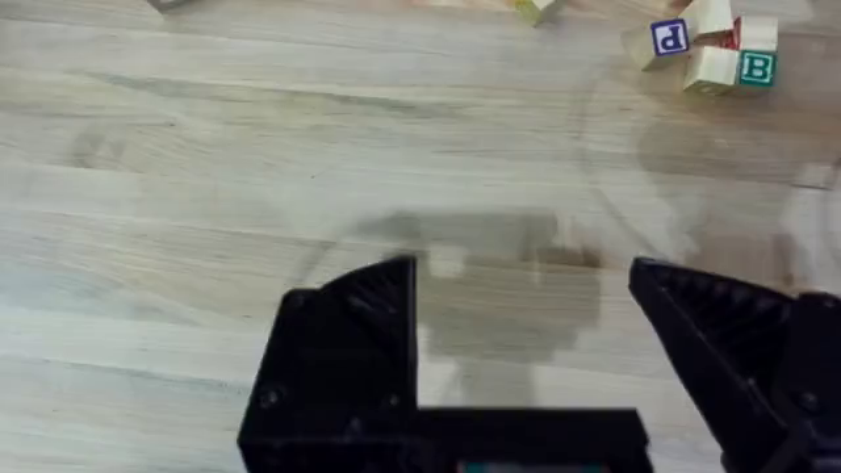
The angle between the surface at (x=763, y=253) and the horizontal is 0 degrees.
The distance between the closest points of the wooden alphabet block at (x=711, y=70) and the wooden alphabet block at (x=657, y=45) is 1.0 centimeters.
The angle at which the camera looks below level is 86 degrees.
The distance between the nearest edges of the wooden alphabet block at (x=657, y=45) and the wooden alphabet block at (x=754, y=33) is 3.2 centimeters.
